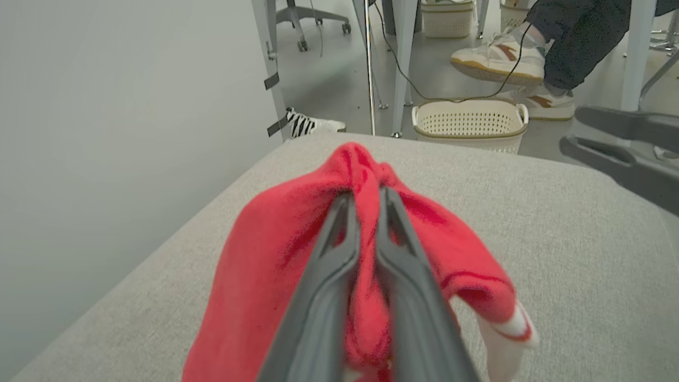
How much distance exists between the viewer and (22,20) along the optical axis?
38.8cm

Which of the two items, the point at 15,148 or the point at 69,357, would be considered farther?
the point at 15,148

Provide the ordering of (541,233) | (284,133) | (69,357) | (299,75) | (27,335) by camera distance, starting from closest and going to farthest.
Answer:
(69,357) → (541,233) → (27,335) → (284,133) → (299,75)

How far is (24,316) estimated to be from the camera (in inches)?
18.80

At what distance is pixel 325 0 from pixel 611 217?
2.77m

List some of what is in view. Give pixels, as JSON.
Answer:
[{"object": "garment", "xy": [246, 296]}]

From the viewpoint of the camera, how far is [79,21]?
17.09 inches

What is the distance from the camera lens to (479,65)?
1220 millimetres

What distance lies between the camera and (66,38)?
42.8 centimetres

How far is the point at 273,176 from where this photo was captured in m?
0.50

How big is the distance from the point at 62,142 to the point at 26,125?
43 millimetres

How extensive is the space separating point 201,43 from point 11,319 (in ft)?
1.47

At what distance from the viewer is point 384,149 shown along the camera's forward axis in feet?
1.77

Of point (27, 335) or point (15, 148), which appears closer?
point (15, 148)

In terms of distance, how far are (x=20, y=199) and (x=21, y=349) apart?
0.656 feet

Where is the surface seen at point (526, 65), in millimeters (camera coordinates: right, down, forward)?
(611, -410, 1185)

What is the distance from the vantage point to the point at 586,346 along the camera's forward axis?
0.929ft

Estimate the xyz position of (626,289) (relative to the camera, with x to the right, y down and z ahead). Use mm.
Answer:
(258, 89, 326)
